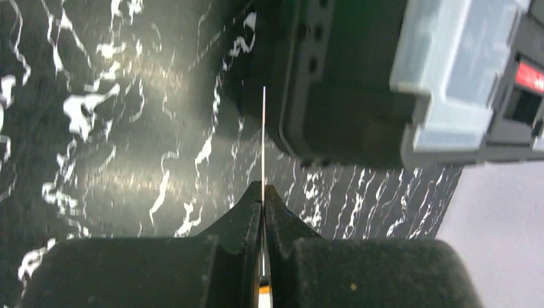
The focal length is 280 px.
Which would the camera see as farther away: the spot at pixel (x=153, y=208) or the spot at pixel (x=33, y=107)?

Out of the spot at pixel (x=153, y=208) and the spot at pixel (x=33, y=107), the one further from the camera is the spot at pixel (x=153, y=208).

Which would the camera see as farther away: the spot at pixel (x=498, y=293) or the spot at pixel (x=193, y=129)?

Out of the spot at pixel (x=498, y=293) and the spot at pixel (x=193, y=129), the one further from the camera is the spot at pixel (x=498, y=293).

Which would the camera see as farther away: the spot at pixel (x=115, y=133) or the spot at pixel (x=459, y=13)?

Out of the spot at pixel (x=115, y=133) and the spot at pixel (x=459, y=13), the one further from the camera is the spot at pixel (x=115, y=133).

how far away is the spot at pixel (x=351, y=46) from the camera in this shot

From the viewpoint of this photo, the spot at pixel (x=351, y=46) is 0.189 m away.

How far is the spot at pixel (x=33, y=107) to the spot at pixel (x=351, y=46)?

The spot at pixel (x=33, y=107) and the spot at pixel (x=351, y=46) sit about 0.257 m from each other.

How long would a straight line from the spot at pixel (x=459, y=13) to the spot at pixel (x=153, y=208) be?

A string stretched from the spot at pixel (x=459, y=13) to the spot at pixel (x=153, y=208) would measure 0.314 m.

